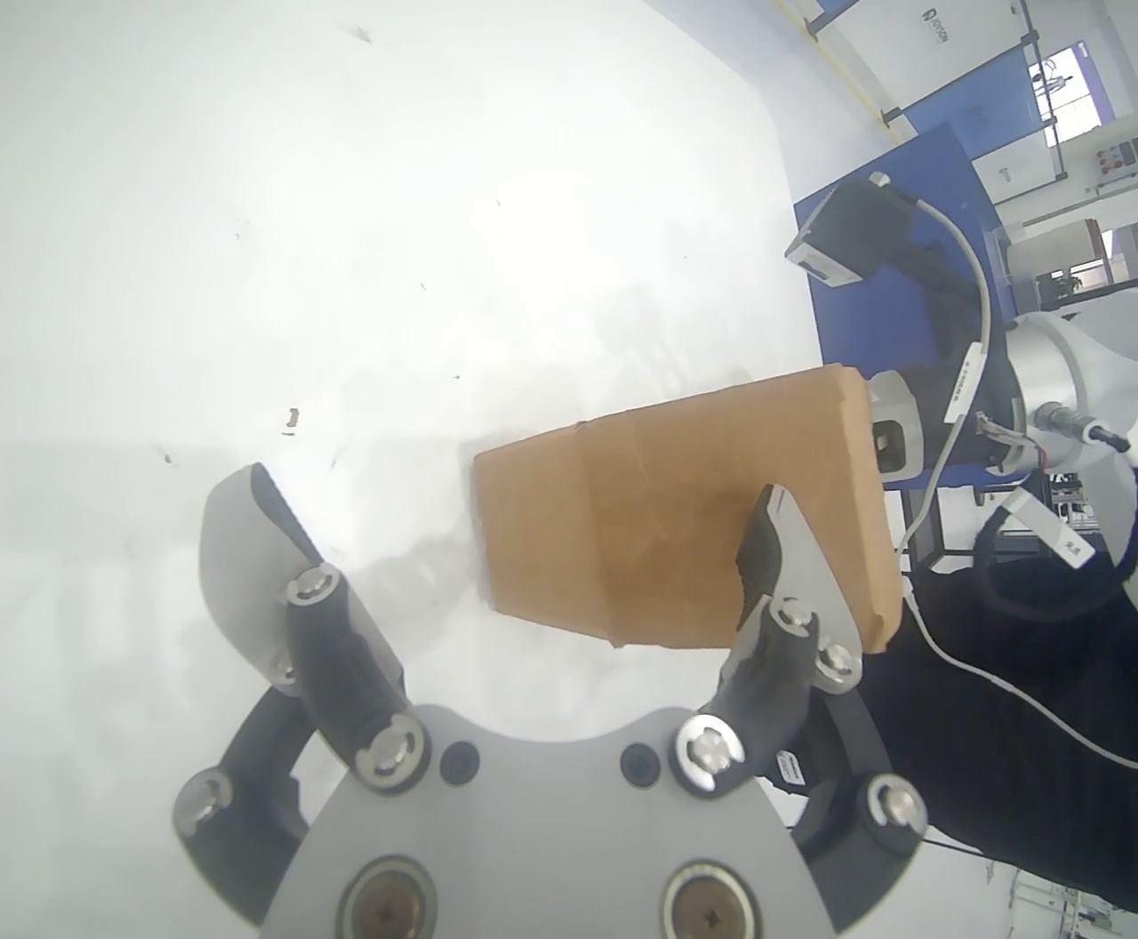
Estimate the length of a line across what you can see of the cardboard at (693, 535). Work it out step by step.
Real size ≈ 15.3 cm
Edge pixels: (489, 571), (883, 503)
Size in pixels = √((883 - 489)² + (571 - 503)²) = 400 px
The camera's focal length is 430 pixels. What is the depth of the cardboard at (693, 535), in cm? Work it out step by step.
Depth = focal length × real size / size in pixels = 430 × 15.3 / 400 = 16.4 cm
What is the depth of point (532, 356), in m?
0.245
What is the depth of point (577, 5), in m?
0.304
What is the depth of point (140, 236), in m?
0.148
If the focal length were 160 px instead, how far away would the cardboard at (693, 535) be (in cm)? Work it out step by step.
Depth = focal length × real size / size in pixels = 160 × 15.3 / 400 = 6.1 cm
